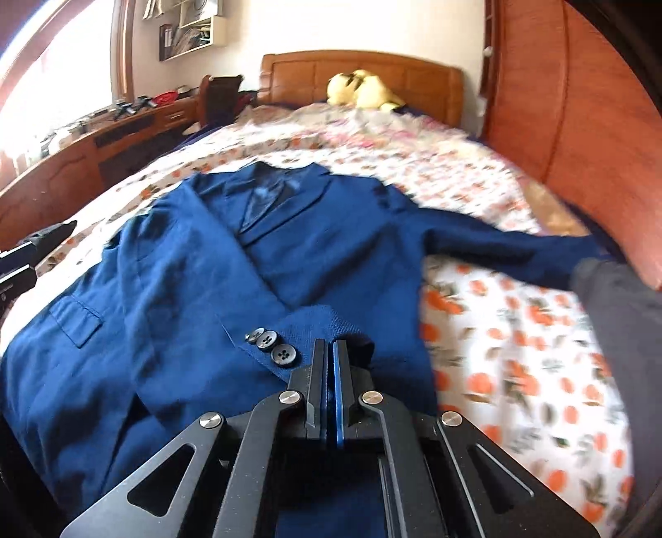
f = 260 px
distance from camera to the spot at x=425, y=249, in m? Approx. 0.297 m.
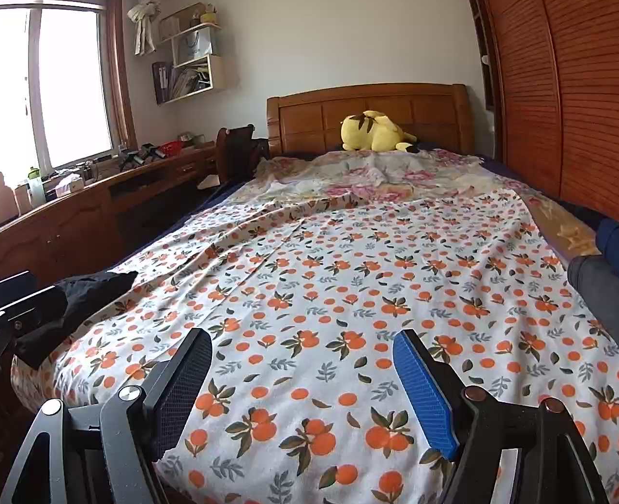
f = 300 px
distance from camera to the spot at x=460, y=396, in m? Approx. 0.072 m.
